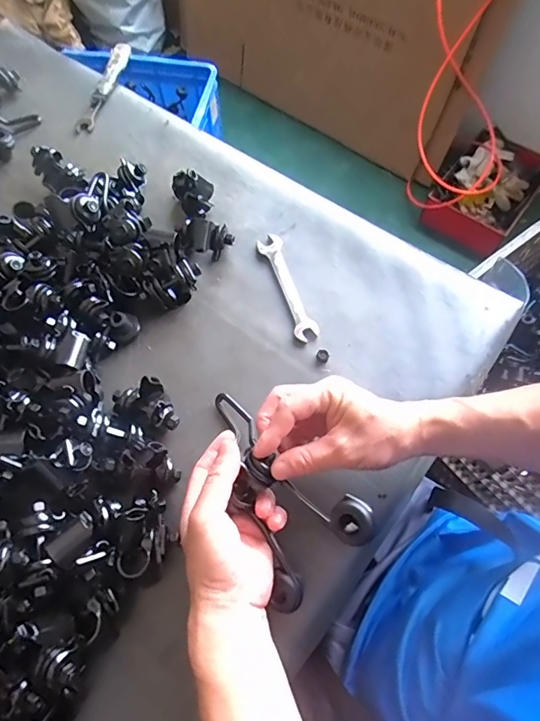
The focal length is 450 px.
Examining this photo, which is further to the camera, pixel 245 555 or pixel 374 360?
pixel 374 360

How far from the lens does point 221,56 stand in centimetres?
176.5

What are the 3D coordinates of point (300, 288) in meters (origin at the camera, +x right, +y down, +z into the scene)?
(0.035, -0.081, 0.505)

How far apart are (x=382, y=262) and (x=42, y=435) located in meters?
0.401

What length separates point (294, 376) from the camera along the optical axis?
0.468 metres

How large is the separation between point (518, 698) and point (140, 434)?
340 mm

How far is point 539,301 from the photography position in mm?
1166

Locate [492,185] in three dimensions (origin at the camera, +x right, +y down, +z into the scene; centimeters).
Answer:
(72.0, -56.4, 143.9)

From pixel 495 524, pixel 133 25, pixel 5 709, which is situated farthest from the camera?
pixel 133 25

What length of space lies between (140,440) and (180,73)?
1404 millimetres

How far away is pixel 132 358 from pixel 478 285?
39.9 cm

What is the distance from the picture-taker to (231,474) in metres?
0.336

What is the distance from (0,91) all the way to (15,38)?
0.124 metres

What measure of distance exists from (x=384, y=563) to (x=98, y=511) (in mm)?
314

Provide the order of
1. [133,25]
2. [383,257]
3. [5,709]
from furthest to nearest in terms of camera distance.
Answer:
[133,25] → [383,257] → [5,709]

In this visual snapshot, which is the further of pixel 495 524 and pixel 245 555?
pixel 495 524

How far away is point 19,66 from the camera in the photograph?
679 millimetres

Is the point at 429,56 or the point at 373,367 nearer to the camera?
the point at 373,367

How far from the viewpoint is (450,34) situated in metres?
1.148

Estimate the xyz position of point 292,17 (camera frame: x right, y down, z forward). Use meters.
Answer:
(0.072, -1.125, 1.460)

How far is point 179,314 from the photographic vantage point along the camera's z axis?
0.504 meters

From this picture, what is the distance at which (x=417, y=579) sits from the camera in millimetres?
474

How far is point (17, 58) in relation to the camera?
682 millimetres
